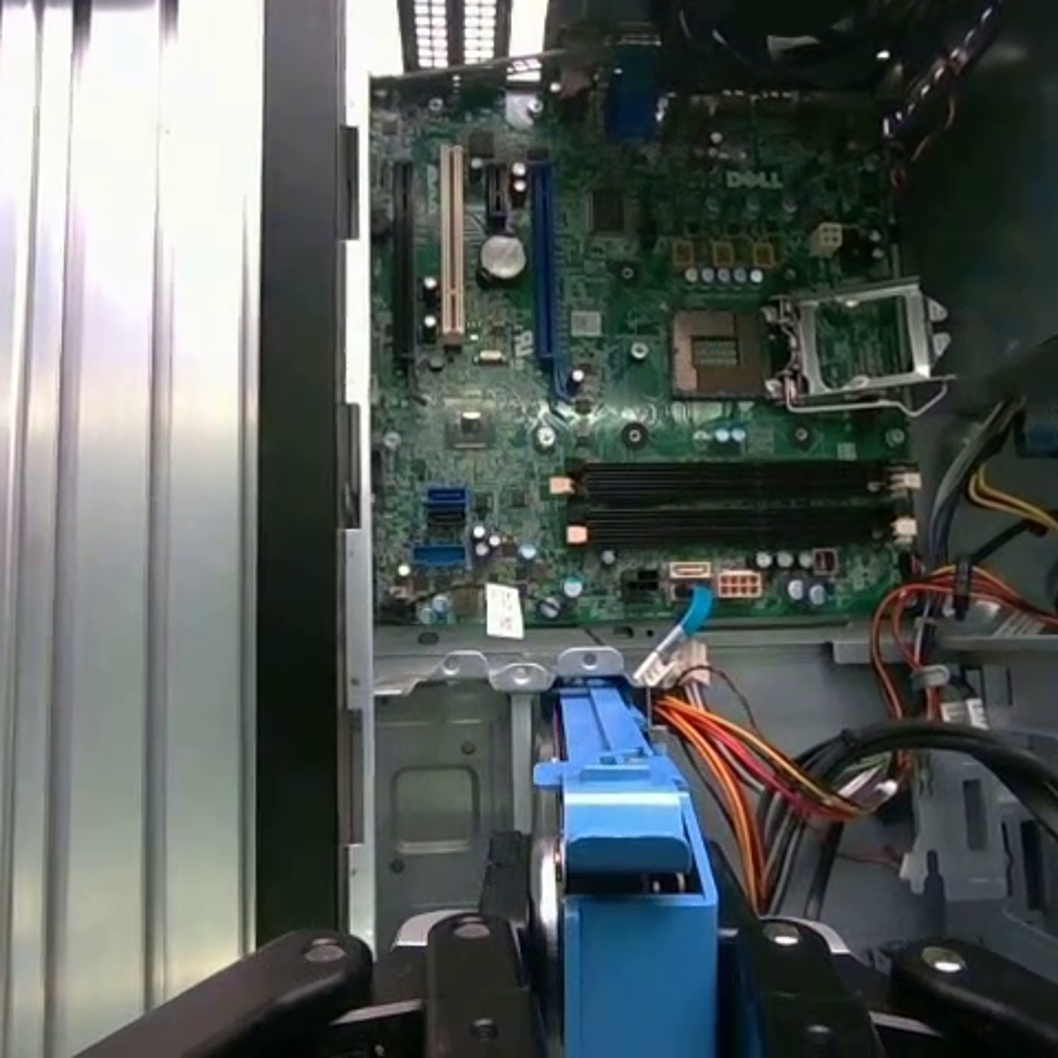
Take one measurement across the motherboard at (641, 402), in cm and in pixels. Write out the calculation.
Physical span ≈ 23.0 cm
Edge pixels: (640, 110), (643, 619)
Span in pixels = √((643 − 640)² + (619 − 110)²) = 509 px
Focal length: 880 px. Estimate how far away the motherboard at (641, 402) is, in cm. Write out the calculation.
Depth = focal length × physical span ÷ span in pixels = 880 × 23.0 ÷ 509 = 39.8 cm
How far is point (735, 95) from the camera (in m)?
0.396
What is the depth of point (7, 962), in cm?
35.4
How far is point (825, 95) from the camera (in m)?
0.404
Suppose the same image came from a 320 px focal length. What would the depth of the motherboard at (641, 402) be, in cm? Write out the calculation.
Depth = focal length × physical span ÷ span in pixels = 320 × 23.0 ÷ 509 = 14.5 cm
